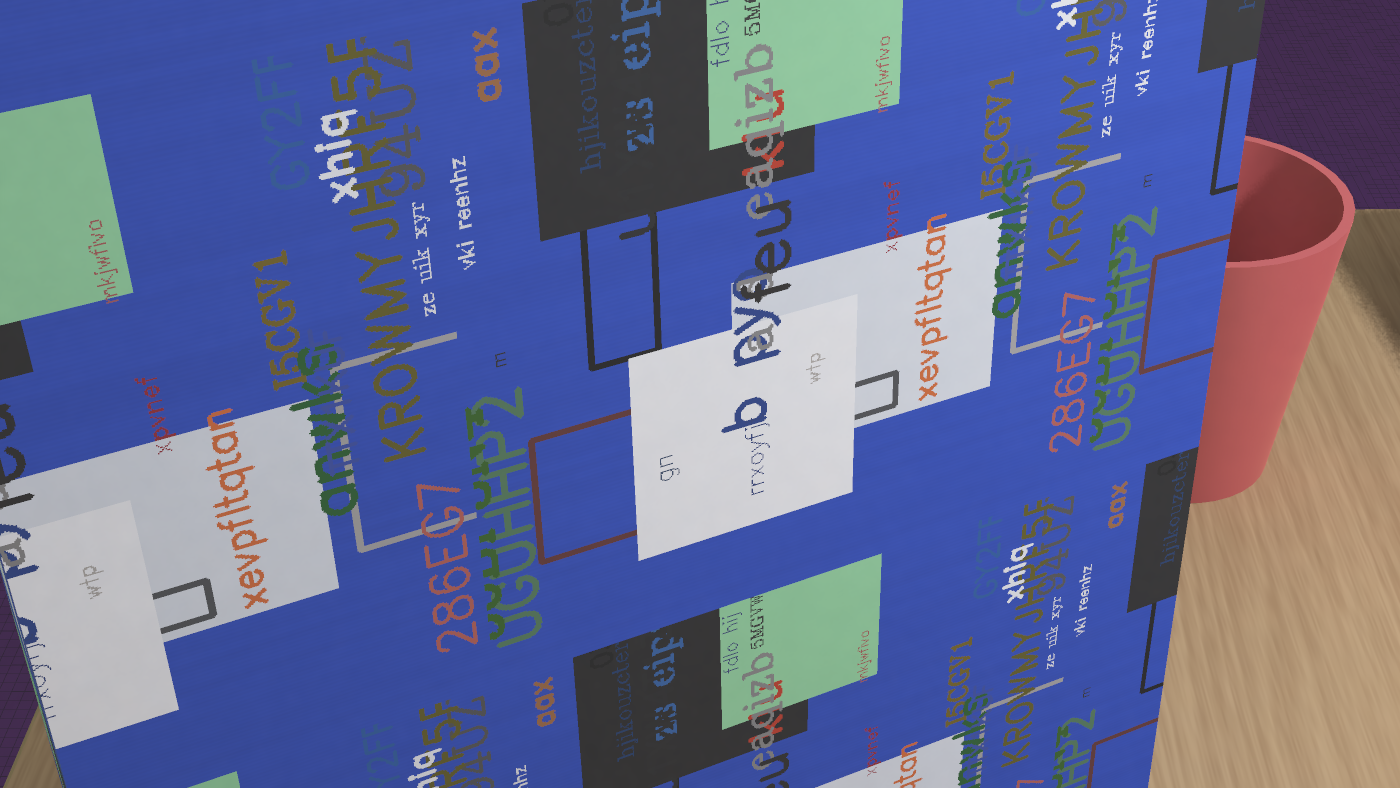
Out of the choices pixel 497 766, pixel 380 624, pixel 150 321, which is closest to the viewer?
pixel 150 321

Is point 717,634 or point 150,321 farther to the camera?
point 717,634

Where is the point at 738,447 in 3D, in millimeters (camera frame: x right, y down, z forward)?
(6, 8, 291)

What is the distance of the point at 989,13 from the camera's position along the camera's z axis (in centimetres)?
27.0

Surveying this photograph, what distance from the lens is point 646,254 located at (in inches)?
10.44

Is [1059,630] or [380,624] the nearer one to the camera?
[380,624]

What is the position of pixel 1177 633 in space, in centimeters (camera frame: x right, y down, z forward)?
(13.1, 6.6, 54.3)

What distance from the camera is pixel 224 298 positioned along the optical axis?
0.789 feet

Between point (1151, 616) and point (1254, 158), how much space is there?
0.272 m

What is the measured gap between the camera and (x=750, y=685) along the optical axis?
1.044 ft

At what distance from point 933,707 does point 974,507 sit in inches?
1.65

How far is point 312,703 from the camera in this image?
0.916 ft

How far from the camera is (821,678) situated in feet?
1.067

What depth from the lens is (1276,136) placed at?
2564 millimetres

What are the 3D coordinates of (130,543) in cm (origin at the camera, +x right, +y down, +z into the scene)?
(-7.3, 1.9, 25.2)

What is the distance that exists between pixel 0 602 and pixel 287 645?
1.695m

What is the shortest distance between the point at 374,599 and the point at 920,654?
102mm

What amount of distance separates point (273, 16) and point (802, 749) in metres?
0.162

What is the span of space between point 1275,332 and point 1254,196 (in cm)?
6.2

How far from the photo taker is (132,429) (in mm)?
244

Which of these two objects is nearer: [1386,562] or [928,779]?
[928,779]

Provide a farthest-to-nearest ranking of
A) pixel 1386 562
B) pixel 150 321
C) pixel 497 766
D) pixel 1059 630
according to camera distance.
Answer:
1. pixel 1386 562
2. pixel 1059 630
3. pixel 497 766
4. pixel 150 321

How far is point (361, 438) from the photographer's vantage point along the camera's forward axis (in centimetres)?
26.0
